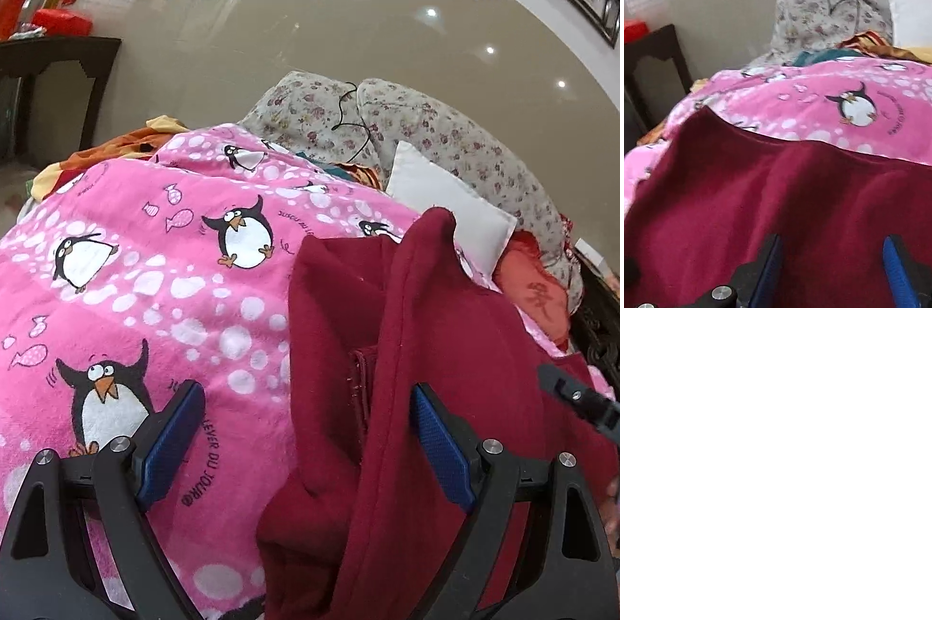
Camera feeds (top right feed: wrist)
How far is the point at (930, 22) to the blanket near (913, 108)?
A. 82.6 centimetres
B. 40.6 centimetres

B

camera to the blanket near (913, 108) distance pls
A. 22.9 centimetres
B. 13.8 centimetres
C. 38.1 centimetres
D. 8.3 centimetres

A

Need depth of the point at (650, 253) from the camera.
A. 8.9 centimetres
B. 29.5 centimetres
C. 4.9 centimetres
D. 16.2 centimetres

D

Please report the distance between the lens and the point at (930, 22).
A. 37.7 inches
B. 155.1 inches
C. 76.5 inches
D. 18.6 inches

D

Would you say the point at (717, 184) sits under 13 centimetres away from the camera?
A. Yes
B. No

B

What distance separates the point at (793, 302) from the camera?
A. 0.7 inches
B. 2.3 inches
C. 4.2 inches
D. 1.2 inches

C

